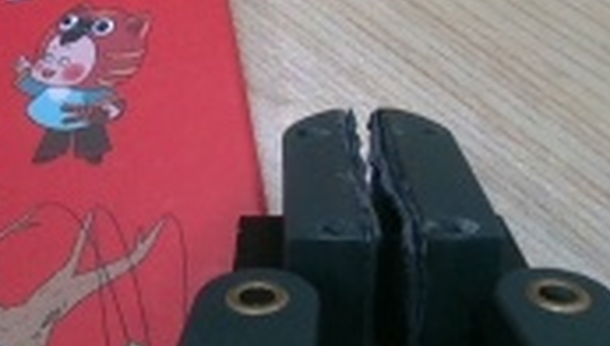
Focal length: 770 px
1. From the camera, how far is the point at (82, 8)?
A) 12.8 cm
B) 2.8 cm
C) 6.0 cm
A) 12.8 cm
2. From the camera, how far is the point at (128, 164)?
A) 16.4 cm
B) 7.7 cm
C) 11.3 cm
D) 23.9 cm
C) 11.3 cm
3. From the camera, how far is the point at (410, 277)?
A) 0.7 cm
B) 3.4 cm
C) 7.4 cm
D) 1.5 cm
C) 7.4 cm
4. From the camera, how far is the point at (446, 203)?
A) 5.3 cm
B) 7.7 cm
B) 7.7 cm
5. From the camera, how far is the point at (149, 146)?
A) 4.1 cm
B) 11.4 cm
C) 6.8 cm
B) 11.4 cm
